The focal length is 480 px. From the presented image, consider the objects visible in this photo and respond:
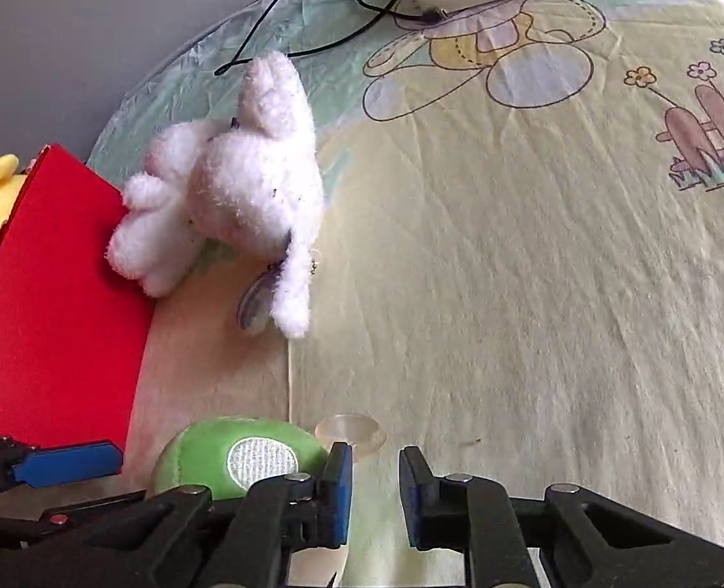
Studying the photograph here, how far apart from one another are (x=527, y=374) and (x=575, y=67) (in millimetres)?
185

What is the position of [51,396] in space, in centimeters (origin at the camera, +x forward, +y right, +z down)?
(25.1, -19.2, 5.9)

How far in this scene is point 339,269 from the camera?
25.9 cm

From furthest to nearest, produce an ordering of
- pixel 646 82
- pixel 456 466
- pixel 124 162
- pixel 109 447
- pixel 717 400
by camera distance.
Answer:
pixel 124 162 > pixel 109 447 > pixel 646 82 > pixel 456 466 > pixel 717 400

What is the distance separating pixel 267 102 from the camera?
243 mm

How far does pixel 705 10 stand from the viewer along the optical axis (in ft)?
0.692

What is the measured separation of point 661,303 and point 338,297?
0.154 m

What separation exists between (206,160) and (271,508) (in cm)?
19.8

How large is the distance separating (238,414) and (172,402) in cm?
6.2

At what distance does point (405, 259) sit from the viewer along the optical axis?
24.0 cm

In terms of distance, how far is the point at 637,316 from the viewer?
0.546ft

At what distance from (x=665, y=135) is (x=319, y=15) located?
1.252 feet

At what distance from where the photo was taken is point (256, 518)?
0.075 metres

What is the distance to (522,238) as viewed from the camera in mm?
210

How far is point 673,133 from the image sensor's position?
19.1 centimetres

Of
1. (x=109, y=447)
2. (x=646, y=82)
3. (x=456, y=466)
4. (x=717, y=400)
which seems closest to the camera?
(x=717, y=400)

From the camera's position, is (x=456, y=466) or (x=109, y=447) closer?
(x=456, y=466)

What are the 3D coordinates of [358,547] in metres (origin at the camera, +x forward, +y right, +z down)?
(0.181, -0.002, 0.104)

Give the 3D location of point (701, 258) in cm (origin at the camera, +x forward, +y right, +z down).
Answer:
(16.1, 13.6, -1.7)

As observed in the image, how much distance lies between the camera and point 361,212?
0.893ft

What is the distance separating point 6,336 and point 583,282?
0.305m

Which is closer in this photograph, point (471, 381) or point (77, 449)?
point (471, 381)

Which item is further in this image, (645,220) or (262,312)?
(262,312)
